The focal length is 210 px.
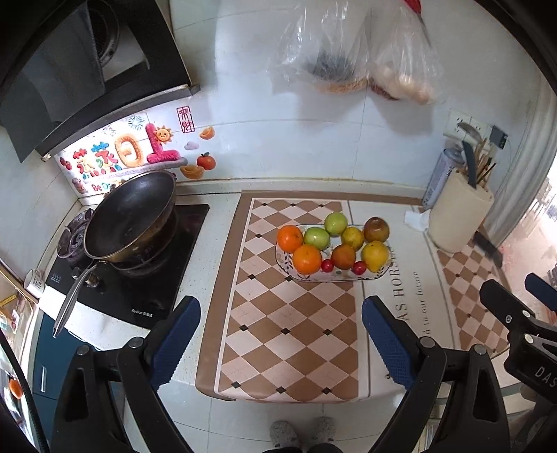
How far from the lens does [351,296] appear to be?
427mm

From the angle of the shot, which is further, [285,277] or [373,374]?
[285,277]

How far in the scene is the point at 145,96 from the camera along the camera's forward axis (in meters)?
0.340

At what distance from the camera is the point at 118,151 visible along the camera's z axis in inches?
21.26

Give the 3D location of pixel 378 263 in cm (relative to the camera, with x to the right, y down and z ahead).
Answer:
(21.2, 5.9, 42.3)

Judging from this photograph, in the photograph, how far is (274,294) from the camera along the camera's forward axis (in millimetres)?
442

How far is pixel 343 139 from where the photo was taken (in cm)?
51.3

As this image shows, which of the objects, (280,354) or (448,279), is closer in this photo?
(280,354)

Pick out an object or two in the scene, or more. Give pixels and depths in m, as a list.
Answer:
- cream utensil holder (460, 217): 0.395 m
- brownish apple (376, 228): 0.446 m
- patterned white plate (283, 265): 0.464 m
- yellow lemon (374, 255): 0.422 m
- black wok (131, 215): 0.529 m

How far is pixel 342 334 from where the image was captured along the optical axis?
1.233 ft

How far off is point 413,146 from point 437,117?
0.401 ft

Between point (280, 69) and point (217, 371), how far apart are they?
0.648m

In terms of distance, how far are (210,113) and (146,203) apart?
0.317 meters

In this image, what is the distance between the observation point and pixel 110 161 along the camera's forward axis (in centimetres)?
56.9

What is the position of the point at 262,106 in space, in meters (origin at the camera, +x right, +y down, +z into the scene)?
(-0.043, -0.322, 0.456)

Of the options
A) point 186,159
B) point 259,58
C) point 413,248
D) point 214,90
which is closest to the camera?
point 259,58

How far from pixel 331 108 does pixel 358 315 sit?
0.481m

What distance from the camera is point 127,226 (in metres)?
0.516
